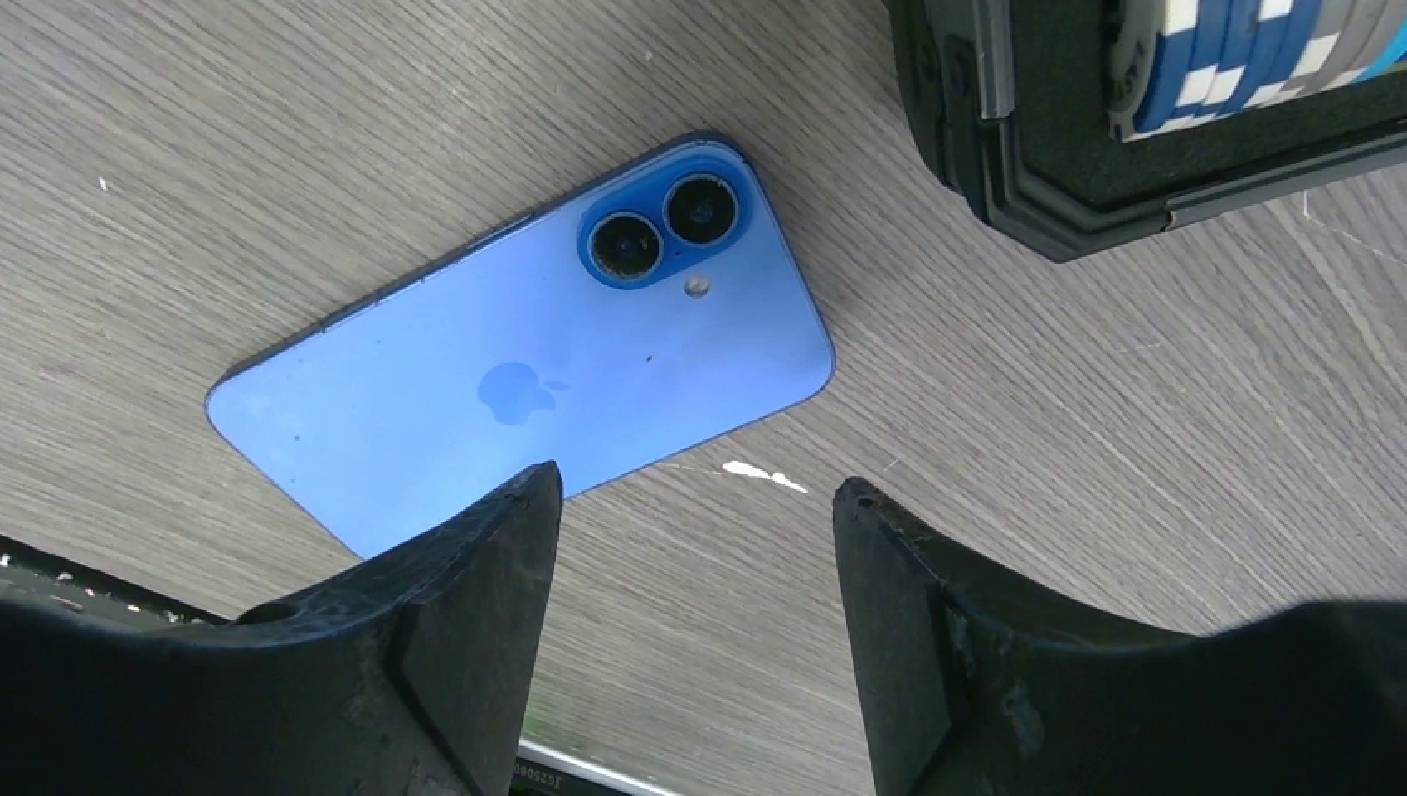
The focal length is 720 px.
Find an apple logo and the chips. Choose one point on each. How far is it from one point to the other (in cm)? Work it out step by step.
Apple logo: pixel (506, 392), depth ≈ 17.7 cm
Chips: pixel (1236, 58), depth ≈ 8.4 cm
Offset in the image plane ≈ 11.9 cm
Depth offset = 17.7 - 8.4 = 9.3 cm
Distance = √(offset in the image plane² + depth offset²) = √(11.9² + 9.3²) = 15.1 cm
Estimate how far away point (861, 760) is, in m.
0.30
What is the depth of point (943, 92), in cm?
11.4
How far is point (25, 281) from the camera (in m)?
0.16
